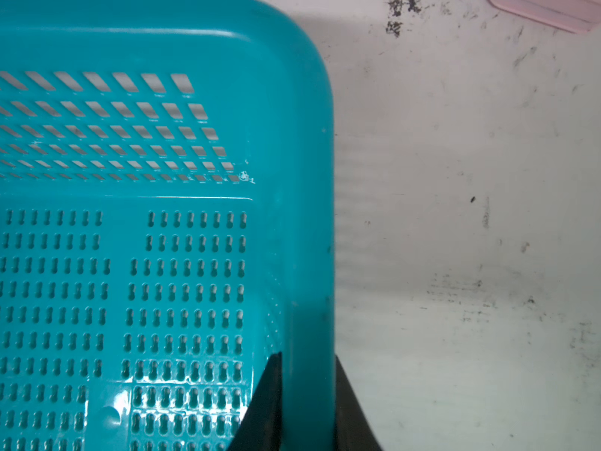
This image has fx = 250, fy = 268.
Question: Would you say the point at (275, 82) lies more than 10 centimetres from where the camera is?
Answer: No

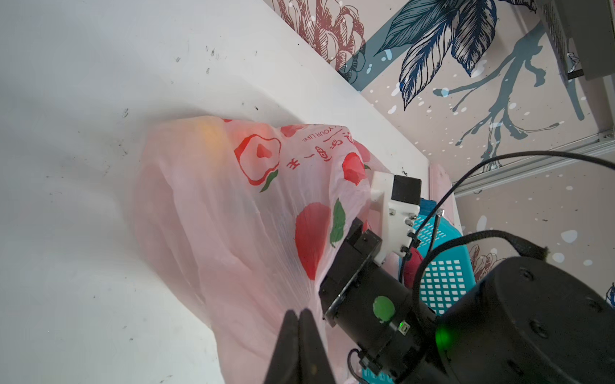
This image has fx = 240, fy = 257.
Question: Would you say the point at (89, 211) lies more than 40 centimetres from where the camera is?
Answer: No

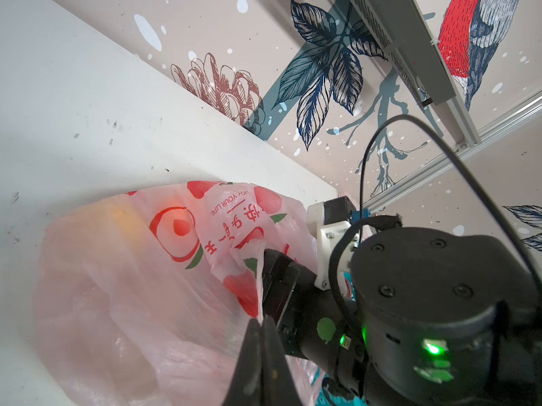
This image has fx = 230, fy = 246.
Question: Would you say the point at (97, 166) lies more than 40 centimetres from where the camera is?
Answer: No

